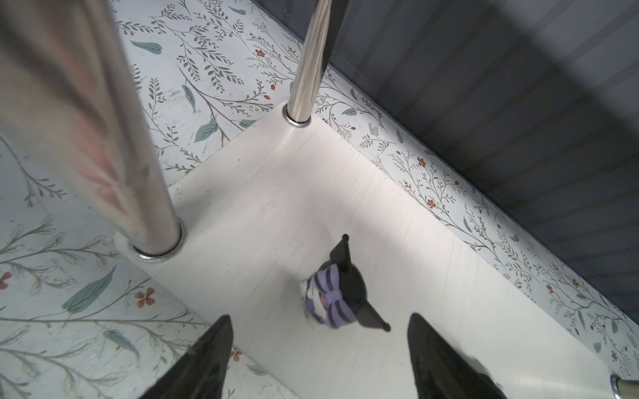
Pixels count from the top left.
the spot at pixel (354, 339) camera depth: 16 centimeters
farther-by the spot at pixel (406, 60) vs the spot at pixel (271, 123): 16 centimeters
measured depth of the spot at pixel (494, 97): 35 centimeters
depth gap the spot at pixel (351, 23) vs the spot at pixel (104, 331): 22 centimeters
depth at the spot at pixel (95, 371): 15 centimeters
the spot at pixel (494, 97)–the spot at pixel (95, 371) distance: 54 centimeters
